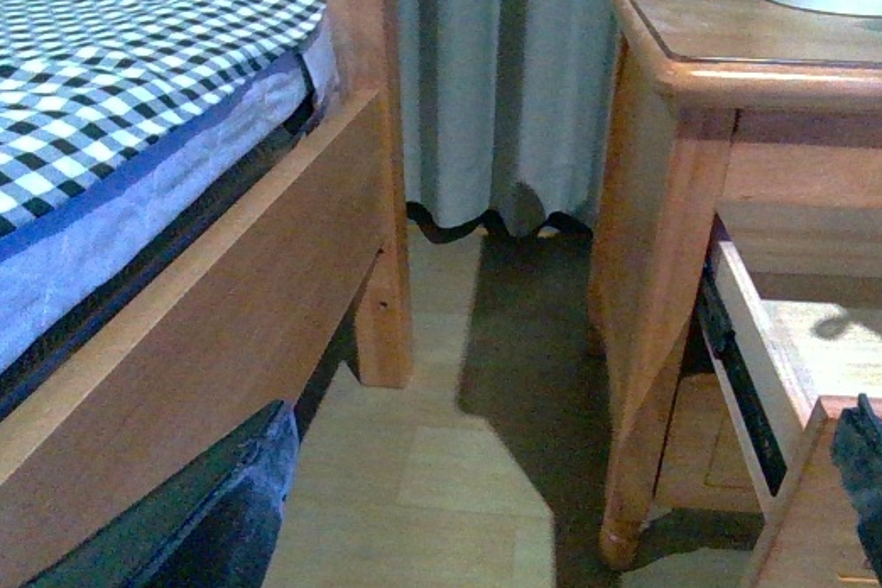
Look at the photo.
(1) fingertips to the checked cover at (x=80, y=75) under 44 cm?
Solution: yes
